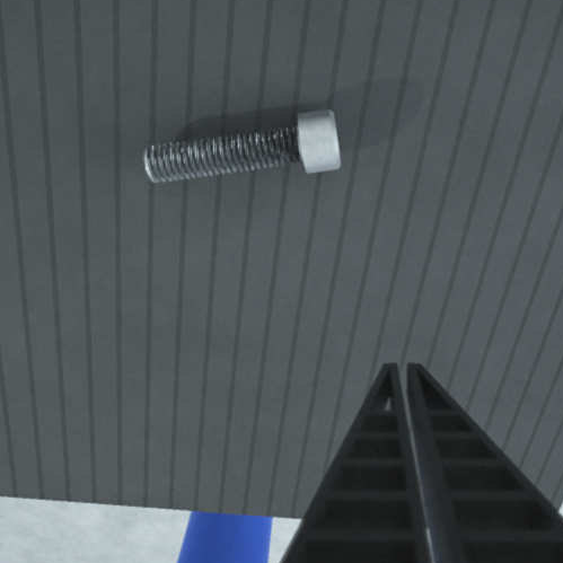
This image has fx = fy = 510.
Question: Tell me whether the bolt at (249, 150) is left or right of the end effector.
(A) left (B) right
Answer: A

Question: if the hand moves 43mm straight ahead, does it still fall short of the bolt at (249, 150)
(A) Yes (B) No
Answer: A

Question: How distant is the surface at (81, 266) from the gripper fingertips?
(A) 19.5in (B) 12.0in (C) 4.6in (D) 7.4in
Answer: D

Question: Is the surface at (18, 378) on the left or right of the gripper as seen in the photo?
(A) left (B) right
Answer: A

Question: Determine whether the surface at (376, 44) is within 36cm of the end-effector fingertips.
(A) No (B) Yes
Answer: B

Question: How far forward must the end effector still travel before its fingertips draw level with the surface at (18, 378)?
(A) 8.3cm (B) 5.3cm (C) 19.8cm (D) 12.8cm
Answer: D

